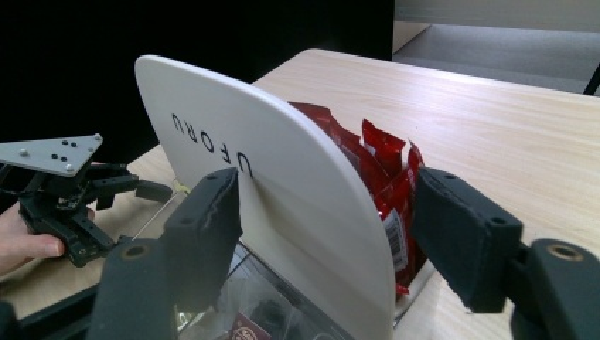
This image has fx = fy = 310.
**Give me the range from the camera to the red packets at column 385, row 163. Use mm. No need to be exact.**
Around 135 millimeters

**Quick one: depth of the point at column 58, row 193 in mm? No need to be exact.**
Around 289 millimeters

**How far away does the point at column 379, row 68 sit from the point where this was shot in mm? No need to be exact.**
Around 504 millimeters

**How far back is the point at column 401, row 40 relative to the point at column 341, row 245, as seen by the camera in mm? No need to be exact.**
Around 1688 millimeters

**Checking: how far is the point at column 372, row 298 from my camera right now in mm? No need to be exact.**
Around 90 millimeters

